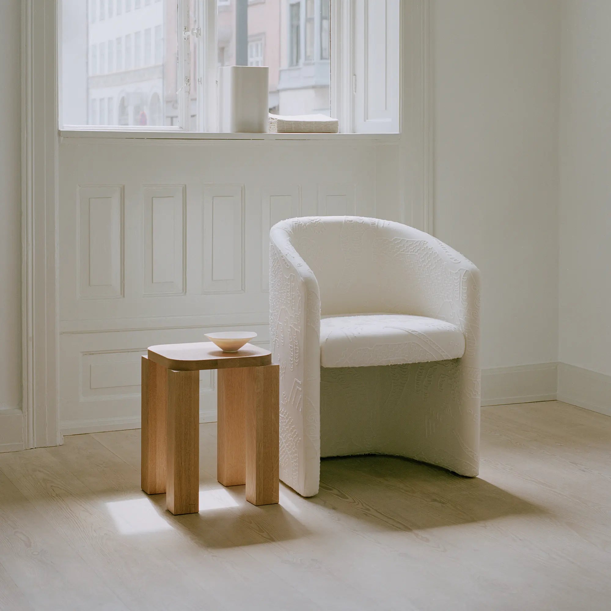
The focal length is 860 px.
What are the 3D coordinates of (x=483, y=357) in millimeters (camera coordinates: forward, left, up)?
(3539, -730, -212)

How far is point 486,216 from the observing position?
137 inches

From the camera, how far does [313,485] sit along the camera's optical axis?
2387 millimetres

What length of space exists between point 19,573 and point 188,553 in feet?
1.22

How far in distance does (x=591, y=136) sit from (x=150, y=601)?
2528 mm

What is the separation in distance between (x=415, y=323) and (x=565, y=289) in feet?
4.48

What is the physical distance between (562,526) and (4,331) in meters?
1.85

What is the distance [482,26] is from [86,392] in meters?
2.08

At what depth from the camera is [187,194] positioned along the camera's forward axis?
3.20 meters

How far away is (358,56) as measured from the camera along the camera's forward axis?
3.49 metres

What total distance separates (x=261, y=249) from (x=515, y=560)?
1694 millimetres

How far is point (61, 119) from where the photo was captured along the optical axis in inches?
121

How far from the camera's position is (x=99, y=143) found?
3.02 meters

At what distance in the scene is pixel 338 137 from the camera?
3.27 metres

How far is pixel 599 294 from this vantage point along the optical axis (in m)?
3.41

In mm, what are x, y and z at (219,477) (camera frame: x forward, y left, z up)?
(2539, 252, -505)

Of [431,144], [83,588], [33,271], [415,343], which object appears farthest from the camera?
[431,144]

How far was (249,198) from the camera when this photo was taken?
3279 mm

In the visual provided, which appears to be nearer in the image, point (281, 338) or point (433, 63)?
point (281, 338)

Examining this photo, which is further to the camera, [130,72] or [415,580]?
[130,72]

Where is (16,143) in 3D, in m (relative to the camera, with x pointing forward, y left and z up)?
(2.81, 0.94, 0.53)

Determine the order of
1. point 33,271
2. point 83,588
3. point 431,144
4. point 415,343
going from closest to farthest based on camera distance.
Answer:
point 83,588, point 415,343, point 33,271, point 431,144

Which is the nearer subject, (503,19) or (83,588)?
(83,588)
